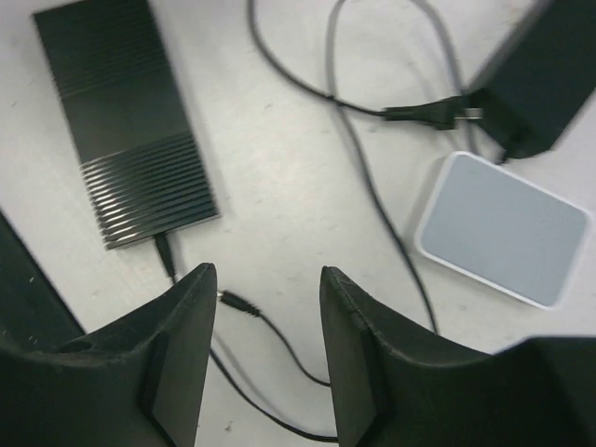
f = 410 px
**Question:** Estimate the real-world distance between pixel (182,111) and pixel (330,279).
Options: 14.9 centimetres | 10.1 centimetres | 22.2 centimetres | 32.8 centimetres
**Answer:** 14.9 centimetres

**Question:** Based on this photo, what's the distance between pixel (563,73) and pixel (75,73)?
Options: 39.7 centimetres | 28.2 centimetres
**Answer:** 28.2 centimetres

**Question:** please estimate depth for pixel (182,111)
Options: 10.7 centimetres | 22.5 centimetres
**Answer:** 22.5 centimetres

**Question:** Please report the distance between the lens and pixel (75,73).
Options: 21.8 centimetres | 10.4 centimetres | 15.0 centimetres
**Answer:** 21.8 centimetres

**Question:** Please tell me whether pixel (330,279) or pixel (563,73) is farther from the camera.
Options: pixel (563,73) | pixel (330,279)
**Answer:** pixel (563,73)

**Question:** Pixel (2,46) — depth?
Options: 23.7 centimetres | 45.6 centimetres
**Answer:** 23.7 centimetres

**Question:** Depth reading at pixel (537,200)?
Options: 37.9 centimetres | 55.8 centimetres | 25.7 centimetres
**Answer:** 25.7 centimetres

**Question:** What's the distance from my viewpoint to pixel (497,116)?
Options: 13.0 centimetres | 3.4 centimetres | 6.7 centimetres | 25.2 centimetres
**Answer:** 25.2 centimetres

